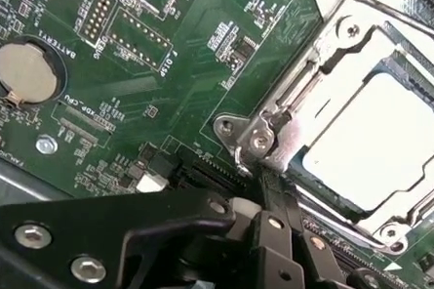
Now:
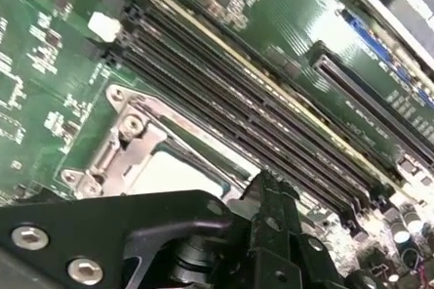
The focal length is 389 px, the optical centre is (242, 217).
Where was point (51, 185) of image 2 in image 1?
[193, 143]
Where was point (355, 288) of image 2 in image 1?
on the gripper
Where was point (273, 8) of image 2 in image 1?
out of view
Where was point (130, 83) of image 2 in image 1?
out of view
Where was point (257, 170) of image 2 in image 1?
out of view
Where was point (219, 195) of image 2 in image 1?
out of view
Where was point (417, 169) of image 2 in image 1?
out of view
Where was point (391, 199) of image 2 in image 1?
out of view
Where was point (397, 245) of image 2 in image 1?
out of view
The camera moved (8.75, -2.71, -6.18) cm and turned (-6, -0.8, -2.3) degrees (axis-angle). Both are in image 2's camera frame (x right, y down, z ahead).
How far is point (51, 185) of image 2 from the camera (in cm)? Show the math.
Match in image 1: (193, 143)
Lens distortion: small
Without the rotation = (193, 143) rotated by (6, 0.8, 2.3) degrees = (201, 98)
Disparity in x = 201 - 51 = 150 px
Pixels from centre = 201 - 242 = -41 px
Depth = (focal length × move right - pixels from centre × move ahead) / disparity = (389 × 8.75 - (-41) × (-6.18)) / 150 = (3403.75 - 253.38) / 150 = 3150.37 / 150 = 21.0 cm
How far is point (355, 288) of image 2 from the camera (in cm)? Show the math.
Match in image 1: it moves with the camera, so can't triangulate
Depth by eye ≈ 11.3 cm
